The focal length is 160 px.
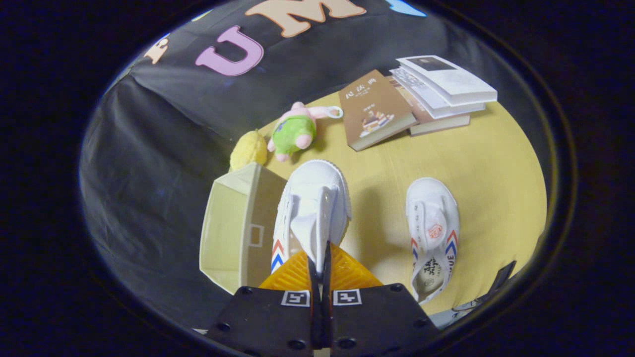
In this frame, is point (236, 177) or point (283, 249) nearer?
point (283, 249)

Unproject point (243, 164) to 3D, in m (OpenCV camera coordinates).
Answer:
(-0.271, -0.082, 0.517)

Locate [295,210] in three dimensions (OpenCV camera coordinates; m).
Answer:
(-0.024, 0.028, 0.149)

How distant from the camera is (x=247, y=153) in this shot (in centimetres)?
51.0

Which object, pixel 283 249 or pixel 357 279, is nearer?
pixel 357 279

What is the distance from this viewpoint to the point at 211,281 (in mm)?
571

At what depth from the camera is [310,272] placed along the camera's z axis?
3.83 inches

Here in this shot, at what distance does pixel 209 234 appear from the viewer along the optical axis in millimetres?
315

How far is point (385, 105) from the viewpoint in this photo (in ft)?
0.984

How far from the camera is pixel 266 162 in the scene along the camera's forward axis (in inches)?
22.13

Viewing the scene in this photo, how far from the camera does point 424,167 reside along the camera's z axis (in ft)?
0.908

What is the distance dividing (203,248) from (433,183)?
507mm

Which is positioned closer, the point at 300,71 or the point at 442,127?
the point at 442,127

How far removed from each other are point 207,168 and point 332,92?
0.813 m

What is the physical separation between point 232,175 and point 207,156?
66.3 cm

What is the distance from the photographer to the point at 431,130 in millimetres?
279

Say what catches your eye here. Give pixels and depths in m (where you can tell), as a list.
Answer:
- cream plastic storage box (232,232): 0.375 m
- yellow tabletop (496,168)

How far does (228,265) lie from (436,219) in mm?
471
